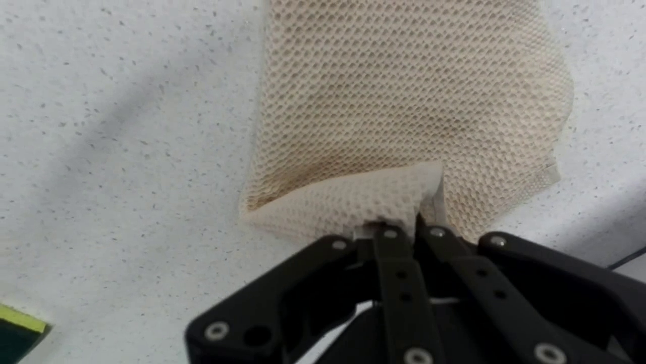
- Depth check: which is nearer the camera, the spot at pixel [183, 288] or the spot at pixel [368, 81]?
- The spot at pixel [368, 81].
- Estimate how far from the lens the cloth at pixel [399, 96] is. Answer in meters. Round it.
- Approx. 0.23 m.
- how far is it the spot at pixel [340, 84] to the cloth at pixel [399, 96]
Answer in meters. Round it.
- Approx. 0.04 m.
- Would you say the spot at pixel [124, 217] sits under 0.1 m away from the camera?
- No.
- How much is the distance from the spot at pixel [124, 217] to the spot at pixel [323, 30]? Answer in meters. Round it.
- Approx. 0.19 m.
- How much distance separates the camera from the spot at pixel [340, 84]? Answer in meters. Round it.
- Approx. 0.21 m.
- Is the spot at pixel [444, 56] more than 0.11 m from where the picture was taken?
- Yes.
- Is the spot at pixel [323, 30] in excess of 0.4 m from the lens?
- No.
